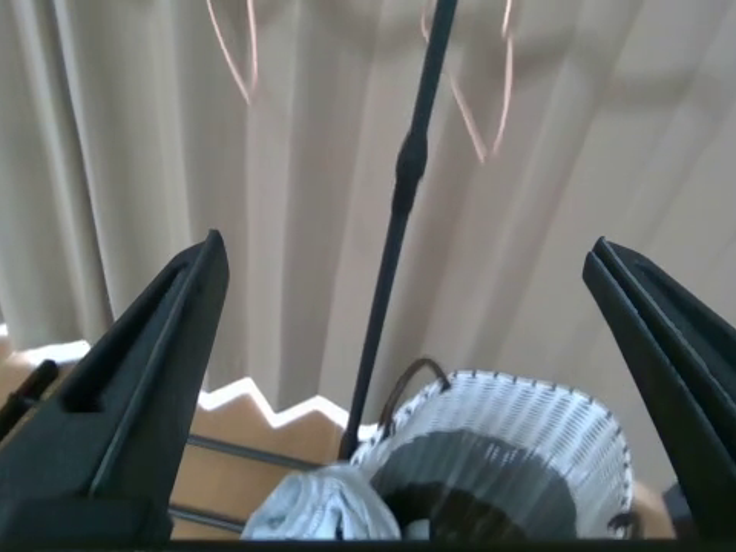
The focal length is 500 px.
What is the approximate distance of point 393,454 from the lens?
0.802 meters

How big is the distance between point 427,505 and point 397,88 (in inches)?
29.11

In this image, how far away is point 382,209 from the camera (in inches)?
33.86

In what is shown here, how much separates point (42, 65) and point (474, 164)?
68.4 centimetres

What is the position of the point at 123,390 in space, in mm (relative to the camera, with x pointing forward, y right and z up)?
(123, -60, -28)

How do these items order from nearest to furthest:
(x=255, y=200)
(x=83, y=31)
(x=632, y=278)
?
(x=632, y=278)
(x=83, y=31)
(x=255, y=200)

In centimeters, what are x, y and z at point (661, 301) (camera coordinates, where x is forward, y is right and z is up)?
(15.2, 9.1, -0.8)

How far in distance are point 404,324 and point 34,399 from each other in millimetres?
820

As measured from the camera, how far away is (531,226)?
87.7 centimetres

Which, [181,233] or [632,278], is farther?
[181,233]

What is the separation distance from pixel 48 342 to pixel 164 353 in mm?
1168

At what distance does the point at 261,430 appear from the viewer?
3.590 feet

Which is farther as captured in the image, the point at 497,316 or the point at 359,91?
the point at 497,316

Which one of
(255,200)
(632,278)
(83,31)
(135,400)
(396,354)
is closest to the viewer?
(135,400)

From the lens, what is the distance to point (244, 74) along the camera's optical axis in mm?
734

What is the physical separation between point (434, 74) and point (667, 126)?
0.478 m

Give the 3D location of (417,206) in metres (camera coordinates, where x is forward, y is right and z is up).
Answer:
(0.849, 0.085, 0.118)

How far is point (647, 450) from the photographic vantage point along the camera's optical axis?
3.661 feet

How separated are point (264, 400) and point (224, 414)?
9.4cm

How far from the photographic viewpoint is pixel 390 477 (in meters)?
0.853

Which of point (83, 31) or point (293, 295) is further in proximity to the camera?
point (293, 295)

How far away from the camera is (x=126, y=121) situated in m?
0.797

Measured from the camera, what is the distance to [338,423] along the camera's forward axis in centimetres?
114.5
